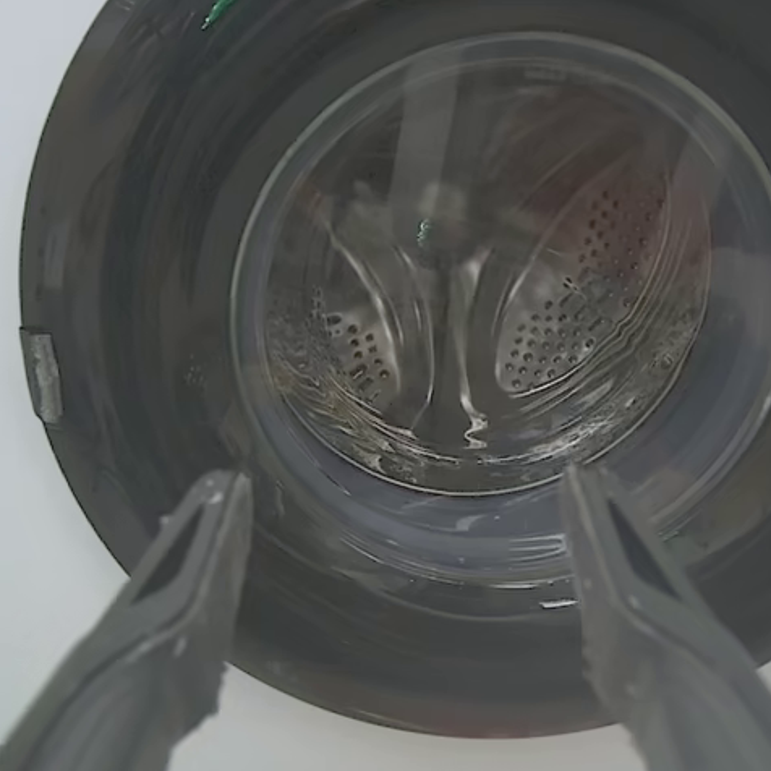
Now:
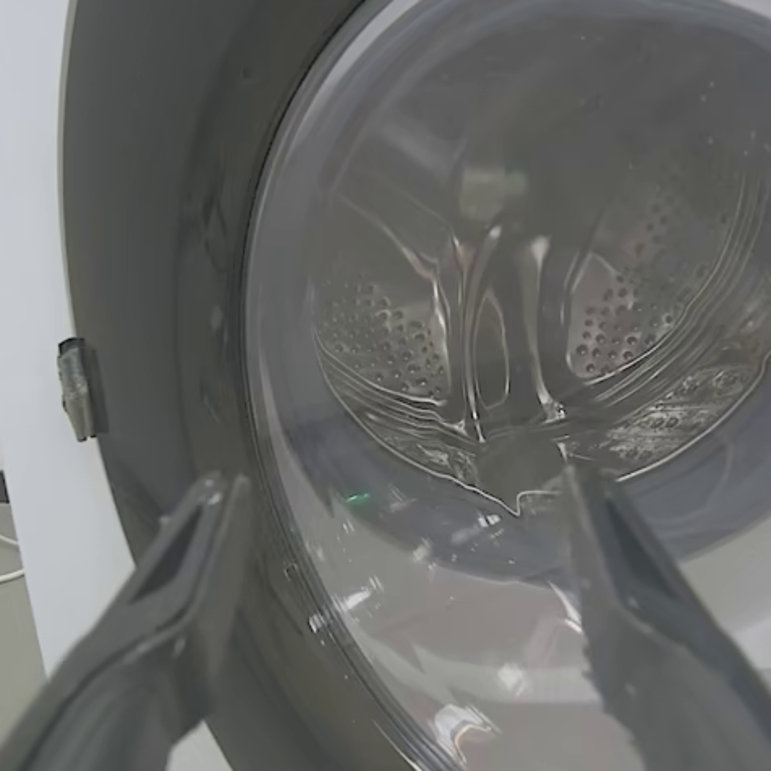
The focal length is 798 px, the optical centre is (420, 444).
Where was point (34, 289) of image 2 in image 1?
out of view
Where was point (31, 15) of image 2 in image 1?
[15, 17]
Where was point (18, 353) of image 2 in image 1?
out of view
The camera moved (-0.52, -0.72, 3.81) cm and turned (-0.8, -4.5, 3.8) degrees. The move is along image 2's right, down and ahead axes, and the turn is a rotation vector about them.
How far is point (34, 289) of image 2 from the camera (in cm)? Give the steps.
Match in image 1: out of view, so can't triangulate
Depth by eye ≈ 37.6 cm
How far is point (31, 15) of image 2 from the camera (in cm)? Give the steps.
Match in image 1: (15, 17)
Lens distortion: too large to triangulate
Depth by eye ≈ 32.7 cm
